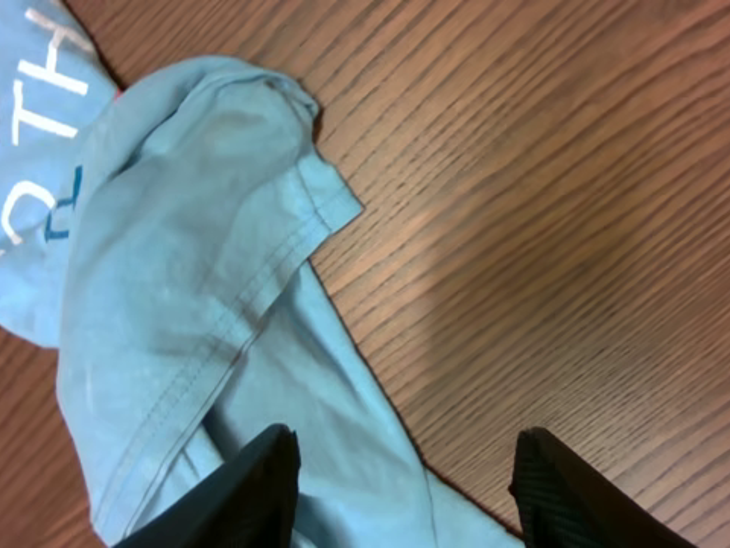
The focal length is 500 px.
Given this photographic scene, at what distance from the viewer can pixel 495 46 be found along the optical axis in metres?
0.226

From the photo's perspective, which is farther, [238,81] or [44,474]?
[44,474]

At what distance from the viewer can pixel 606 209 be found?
227 mm

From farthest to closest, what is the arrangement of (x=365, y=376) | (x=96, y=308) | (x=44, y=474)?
(x=44, y=474) > (x=365, y=376) > (x=96, y=308)

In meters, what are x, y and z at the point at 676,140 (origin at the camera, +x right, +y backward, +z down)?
(0.145, -0.217, -0.062)

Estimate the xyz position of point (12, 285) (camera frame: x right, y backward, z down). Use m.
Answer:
(-0.173, -0.256, 0.006)

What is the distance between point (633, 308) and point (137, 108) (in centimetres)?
25.0

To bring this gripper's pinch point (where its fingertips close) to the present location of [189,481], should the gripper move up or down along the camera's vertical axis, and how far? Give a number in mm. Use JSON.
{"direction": "down", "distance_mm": 51}

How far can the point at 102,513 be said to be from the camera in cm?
21.0

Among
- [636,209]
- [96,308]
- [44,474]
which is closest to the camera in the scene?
[96,308]

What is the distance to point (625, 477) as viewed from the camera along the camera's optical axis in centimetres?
24.3

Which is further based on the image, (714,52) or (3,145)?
(3,145)

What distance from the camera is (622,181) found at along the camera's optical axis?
0.224 m

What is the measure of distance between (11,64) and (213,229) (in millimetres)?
137

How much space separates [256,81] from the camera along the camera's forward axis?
228 millimetres

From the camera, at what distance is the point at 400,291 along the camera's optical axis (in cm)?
25.0

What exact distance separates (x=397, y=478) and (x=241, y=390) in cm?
9.7

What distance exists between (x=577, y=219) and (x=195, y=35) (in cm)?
20.8

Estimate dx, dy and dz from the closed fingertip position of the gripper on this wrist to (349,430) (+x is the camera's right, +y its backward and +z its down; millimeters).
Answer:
(-15, -162, 46)

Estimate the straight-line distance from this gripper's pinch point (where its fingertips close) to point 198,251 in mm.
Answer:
148

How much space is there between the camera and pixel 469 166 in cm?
23.5

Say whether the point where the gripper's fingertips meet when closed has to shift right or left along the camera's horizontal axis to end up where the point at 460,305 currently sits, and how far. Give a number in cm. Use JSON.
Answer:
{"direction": "right", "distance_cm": 4.1}

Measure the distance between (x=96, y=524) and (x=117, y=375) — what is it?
2.66 inches

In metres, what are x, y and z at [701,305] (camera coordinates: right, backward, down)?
(0.163, -0.225, 0.015)

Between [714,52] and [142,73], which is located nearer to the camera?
[714,52]

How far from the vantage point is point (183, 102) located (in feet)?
0.765

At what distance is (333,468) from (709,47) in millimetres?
267
